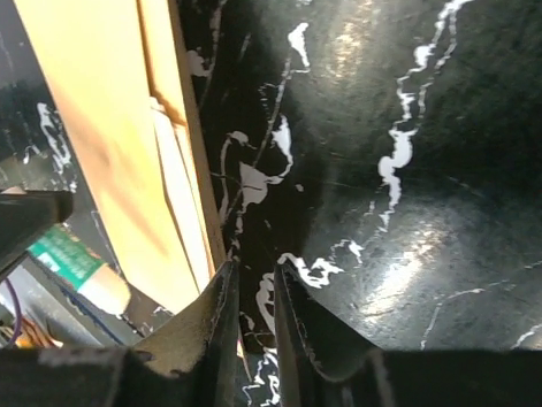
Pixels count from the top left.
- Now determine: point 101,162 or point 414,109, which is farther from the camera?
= point 101,162
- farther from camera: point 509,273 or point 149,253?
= point 149,253
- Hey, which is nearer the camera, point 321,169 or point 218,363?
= point 218,363
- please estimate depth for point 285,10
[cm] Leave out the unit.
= 12.2
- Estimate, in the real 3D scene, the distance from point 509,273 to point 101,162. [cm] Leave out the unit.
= 20.1
